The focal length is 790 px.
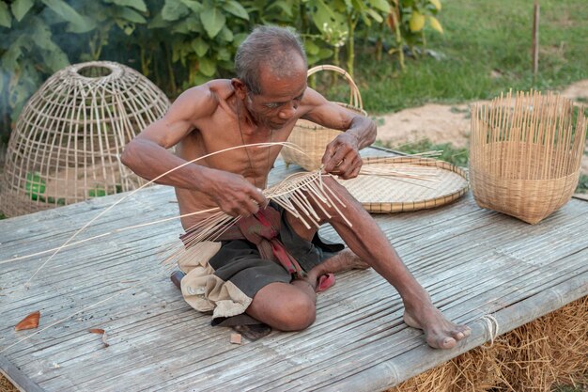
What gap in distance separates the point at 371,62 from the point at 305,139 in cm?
350

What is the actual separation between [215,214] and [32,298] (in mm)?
750

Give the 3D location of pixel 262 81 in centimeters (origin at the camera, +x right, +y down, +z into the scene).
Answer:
(-9, -34, 234)

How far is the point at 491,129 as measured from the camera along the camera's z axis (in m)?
3.54

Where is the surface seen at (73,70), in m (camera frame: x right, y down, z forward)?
(-1.22, -0.69, 4.38)

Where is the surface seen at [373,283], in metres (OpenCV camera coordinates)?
(0.28, 0.31, 2.84)

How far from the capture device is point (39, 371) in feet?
7.63

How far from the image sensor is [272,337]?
2480 mm

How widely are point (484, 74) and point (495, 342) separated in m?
4.59

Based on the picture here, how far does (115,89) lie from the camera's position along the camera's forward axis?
4.30 meters

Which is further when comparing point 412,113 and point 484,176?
point 412,113

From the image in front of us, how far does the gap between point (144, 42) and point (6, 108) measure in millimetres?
1154

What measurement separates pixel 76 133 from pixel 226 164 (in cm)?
172

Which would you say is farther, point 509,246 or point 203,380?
point 509,246

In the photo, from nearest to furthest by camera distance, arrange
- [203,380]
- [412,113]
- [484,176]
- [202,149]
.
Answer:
[203,380] < [202,149] < [484,176] < [412,113]

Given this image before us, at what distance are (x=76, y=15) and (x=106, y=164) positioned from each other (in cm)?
111

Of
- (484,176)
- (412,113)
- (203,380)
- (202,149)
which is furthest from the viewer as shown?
(412,113)

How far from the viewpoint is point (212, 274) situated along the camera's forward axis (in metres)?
2.64

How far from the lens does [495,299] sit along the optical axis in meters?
2.69

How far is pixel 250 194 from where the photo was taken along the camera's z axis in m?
2.27

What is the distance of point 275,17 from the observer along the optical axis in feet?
19.0

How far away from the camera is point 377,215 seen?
3.52 meters

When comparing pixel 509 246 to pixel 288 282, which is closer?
pixel 288 282
